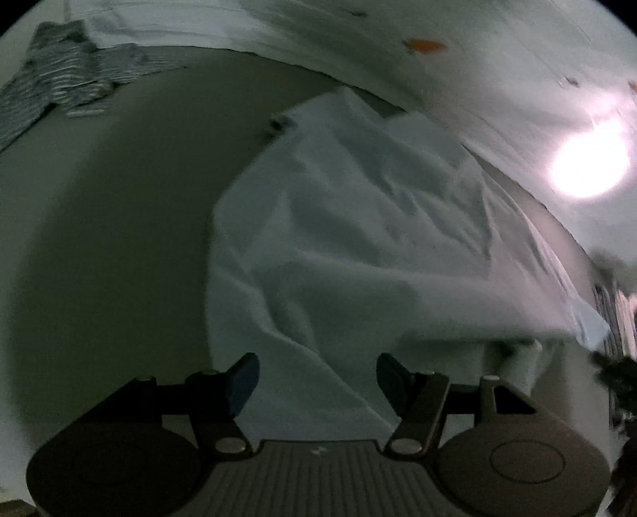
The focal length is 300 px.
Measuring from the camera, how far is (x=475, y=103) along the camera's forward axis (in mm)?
419

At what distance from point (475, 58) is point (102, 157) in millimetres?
567

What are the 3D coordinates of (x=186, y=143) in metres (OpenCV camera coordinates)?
(-0.155, -0.172, 0.309)

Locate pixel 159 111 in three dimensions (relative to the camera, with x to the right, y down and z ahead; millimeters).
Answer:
(-213, -240, 320)

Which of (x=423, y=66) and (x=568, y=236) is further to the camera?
(x=568, y=236)

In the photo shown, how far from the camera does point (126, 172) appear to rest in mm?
270

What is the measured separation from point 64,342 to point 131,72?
42.8cm

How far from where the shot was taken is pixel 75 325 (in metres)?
0.197

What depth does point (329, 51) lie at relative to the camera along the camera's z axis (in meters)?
0.403

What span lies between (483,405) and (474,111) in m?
0.563

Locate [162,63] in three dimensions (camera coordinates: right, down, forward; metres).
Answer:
(-0.264, -0.387, 0.362)

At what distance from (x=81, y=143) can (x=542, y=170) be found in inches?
32.85

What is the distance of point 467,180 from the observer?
1.423 ft

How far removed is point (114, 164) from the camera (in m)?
0.269

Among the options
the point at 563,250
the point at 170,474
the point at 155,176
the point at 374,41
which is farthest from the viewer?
the point at 563,250

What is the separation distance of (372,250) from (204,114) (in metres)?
0.285

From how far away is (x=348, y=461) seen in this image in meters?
0.056

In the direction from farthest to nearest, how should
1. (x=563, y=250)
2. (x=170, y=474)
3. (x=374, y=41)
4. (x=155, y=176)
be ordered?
(x=563, y=250), (x=374, y=41), (x=155, y=176), (x=170, y=474)

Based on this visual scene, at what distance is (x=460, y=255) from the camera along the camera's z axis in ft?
1.174

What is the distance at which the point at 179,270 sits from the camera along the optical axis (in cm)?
24.8

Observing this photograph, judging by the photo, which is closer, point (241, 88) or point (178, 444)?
point (178, 444)

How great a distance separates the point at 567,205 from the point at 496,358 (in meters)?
0.570
